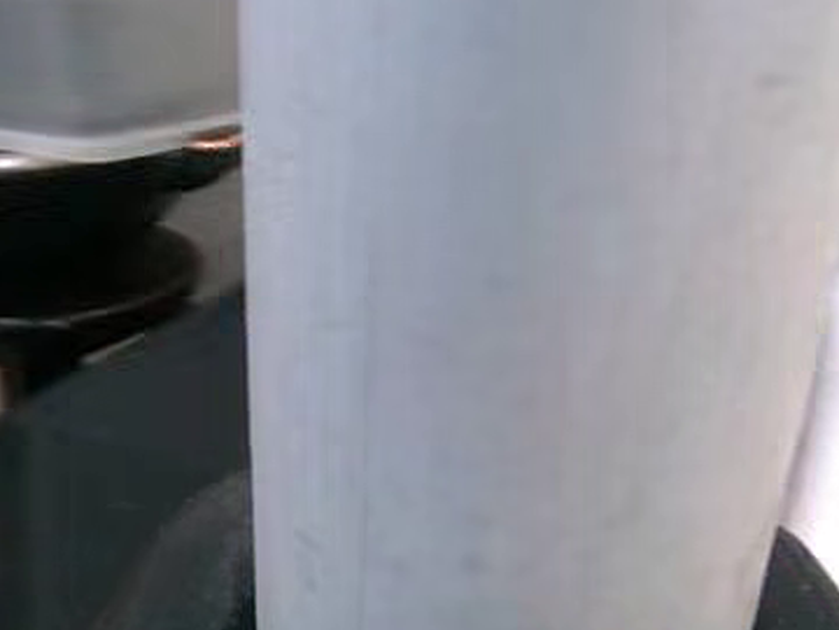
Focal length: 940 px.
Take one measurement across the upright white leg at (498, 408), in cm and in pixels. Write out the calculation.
Physical size ≈ 3.4 cm
Edge pixels: (250, 408), (802, 408)
Size in the image = 802 - 250 = 552 px
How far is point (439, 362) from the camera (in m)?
0.052
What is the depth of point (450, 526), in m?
0.053
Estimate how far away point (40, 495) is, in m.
0.364
